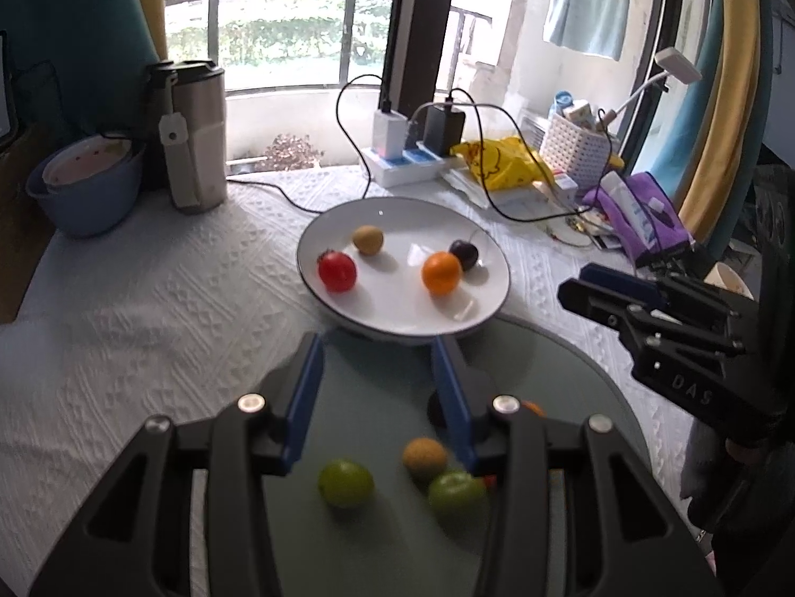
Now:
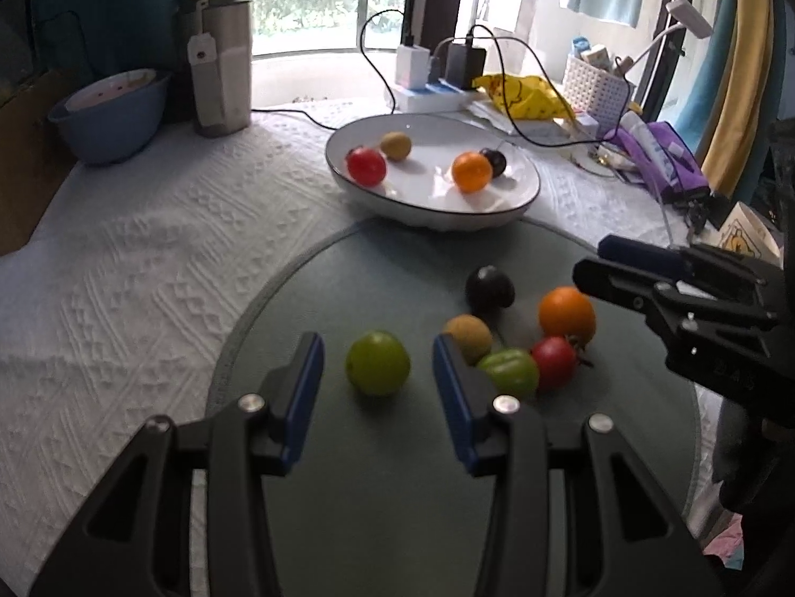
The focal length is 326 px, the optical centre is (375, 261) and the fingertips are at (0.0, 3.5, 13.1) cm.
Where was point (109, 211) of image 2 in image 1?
[92, 299]
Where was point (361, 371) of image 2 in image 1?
[332, 491]
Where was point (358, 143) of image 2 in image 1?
[329, 246]
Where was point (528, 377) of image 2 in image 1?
[476, 496]
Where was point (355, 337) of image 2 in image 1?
[325, 463]
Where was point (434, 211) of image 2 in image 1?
[400, 334]
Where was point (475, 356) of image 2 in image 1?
[430, 476]
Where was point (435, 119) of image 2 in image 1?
[410, 202]
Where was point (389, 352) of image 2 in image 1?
[355, 477]
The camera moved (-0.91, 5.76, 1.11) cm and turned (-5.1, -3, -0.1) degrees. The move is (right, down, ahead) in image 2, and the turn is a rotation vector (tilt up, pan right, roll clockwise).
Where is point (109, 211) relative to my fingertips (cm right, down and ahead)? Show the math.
Same point in image 1: (92, 299)
Lens distortion: too large to triangulate
Depth by eye ≈ 21.5 cm
Right of the camera ≈ -23.6 cm
Down from the camera ≈ -4.5 cm
From the fingertips = (right, down, depth) - fingertips = (-23.6, -4.5, 21.5) - (0.0, 3.5, 13.1) = (-23.6, -8.0, 8.4) cm
Between the fingers? no
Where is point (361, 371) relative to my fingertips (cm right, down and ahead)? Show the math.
Same point in image 1: (332, 491)
Lens distortion: too large to triangulate
Depth by eye ≈ 13.1 cm
Right of the camera ≈ -0.6 cm
Down from the camera ≈ 4.6 cm
From the fingertips = (right, down, depth) - fingertips = (-0.6, 4.6, 13.1) - (0.0, 3.5, 13.1) = (-0.6, 1.1, 0.0) cm
Between the fingers? maybe
